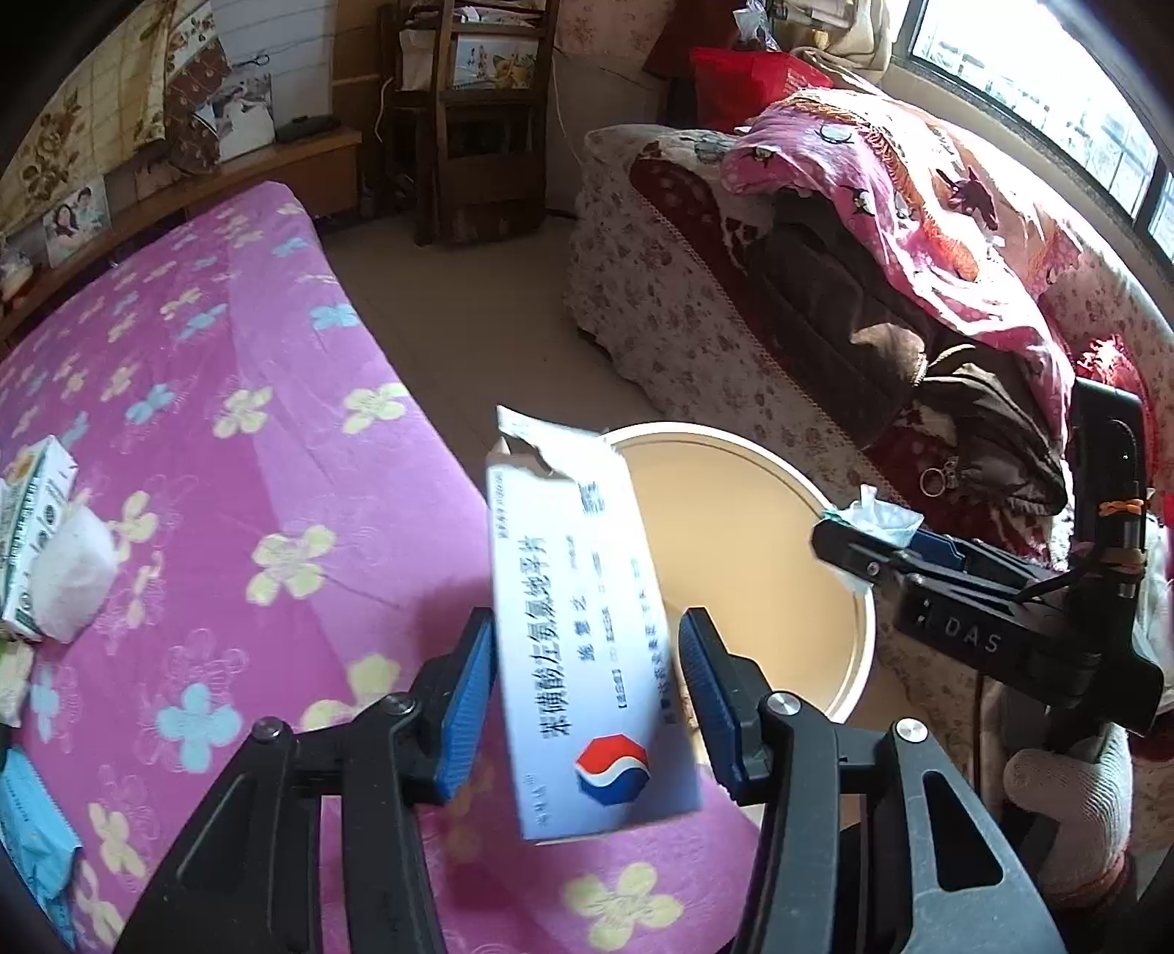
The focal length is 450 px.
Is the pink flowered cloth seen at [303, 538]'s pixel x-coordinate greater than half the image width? No
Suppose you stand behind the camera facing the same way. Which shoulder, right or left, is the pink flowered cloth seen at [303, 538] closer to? Left
